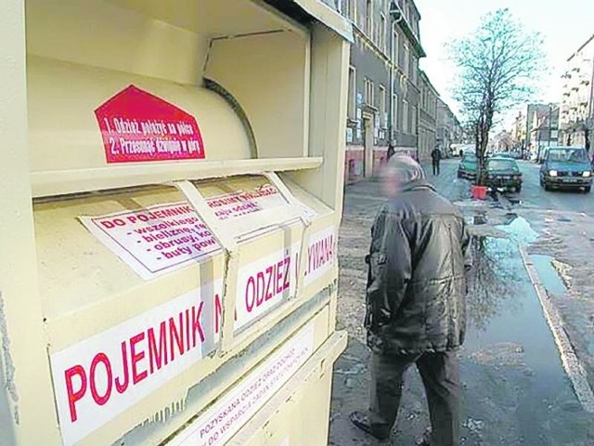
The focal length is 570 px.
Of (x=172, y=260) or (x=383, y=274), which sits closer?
(x=172, y=260)

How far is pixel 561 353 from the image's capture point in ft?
16.5

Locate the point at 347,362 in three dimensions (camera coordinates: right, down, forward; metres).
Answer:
(0.42, 1.15, 4.70)

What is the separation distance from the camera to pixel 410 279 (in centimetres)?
296

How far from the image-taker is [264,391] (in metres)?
1.74

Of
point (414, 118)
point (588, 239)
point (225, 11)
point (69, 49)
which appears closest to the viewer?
point (69, 49)

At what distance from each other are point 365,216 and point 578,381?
9531mm

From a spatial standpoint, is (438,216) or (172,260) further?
(438,216)

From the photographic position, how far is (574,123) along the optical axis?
65875 mm

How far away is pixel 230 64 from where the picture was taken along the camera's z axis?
226cm

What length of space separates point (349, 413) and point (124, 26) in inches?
114

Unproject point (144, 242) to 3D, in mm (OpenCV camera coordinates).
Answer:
(-353, 46, 1321)

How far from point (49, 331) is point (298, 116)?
1.44m

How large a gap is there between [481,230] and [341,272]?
5200 millimetres

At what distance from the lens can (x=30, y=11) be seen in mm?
1461

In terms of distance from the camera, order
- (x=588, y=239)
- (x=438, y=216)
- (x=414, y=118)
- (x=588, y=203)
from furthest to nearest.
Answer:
(x=414, y=118) > (x=588, y=203) > (x=588, y=239) > (x=438, y=216)

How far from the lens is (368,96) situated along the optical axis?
25906 millimetres

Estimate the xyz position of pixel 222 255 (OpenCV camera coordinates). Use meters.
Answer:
(-0.18, 0.08, 1.41)

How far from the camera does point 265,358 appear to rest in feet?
5.76

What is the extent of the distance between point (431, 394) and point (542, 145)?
83.4 metres

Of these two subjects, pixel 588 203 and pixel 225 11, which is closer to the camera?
pixel 225 11

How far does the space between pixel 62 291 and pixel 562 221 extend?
47.0 feet

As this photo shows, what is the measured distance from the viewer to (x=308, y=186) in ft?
7.50
